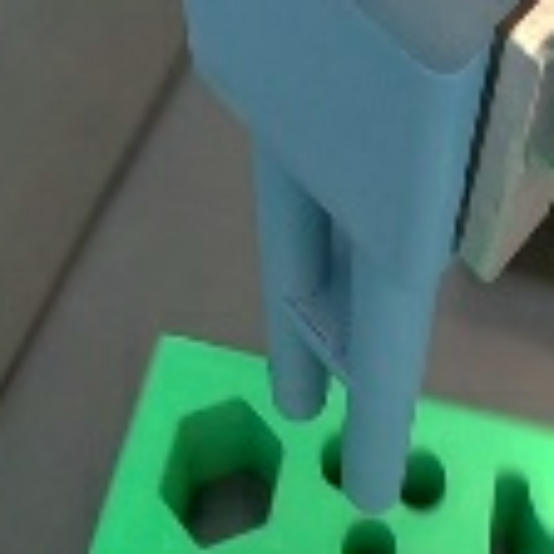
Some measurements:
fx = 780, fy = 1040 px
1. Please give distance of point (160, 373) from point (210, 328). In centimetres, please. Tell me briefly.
Approximately 7.3 centimeters.
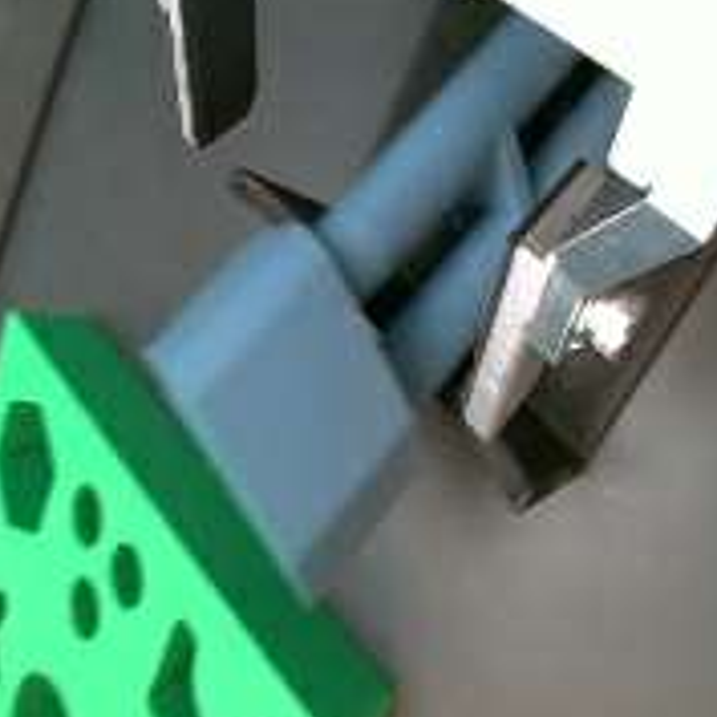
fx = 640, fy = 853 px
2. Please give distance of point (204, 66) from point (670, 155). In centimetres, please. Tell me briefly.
Approximately 10.5 centimeters.
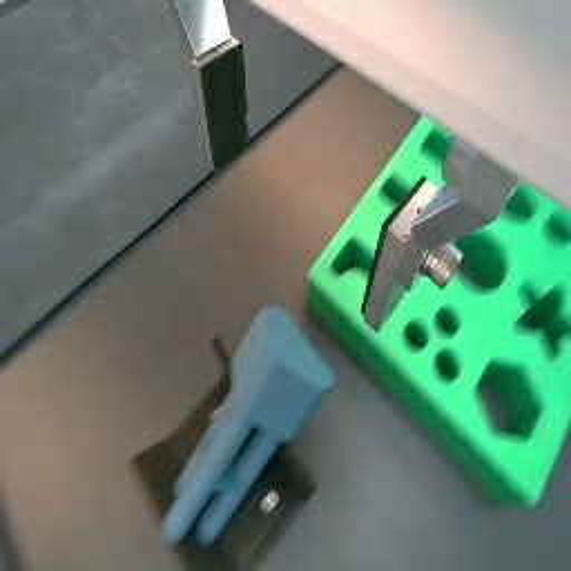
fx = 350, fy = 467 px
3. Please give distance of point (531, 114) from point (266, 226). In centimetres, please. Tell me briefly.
Approximately 36.2 centimeters.
